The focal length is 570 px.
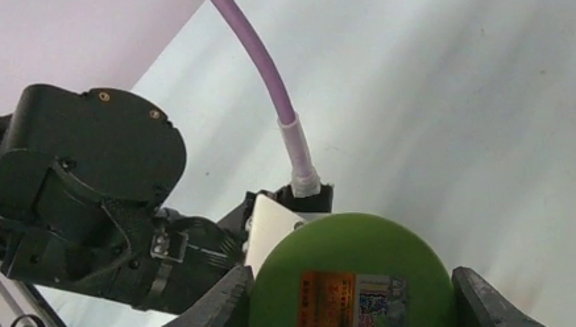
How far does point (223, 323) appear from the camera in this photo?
0.345 ft

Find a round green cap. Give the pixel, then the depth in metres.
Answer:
(352, 318), 0.123 metres

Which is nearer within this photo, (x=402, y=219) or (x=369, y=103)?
(x=402, y=219)

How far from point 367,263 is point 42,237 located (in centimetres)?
20.1

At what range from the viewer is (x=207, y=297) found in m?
0.121

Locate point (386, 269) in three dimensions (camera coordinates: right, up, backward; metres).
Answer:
(0.022, -0.024, -0.125)

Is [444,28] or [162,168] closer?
[162,168]

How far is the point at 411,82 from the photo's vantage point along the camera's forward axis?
560 millimetres

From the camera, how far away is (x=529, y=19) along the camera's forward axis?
0.524 m

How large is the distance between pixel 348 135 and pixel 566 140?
0.208 metres

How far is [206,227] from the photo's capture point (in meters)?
0.325

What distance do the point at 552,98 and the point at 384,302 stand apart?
408mm

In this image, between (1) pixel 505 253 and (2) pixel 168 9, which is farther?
(2) pixel 168 9

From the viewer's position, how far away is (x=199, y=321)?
0.105 meters

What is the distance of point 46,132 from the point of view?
23.7 centimetres

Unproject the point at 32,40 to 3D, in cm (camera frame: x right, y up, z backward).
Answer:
(-31.9, 15.3, -77.6)

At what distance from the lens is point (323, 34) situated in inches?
26.34

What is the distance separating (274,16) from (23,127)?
53.8 centimetres
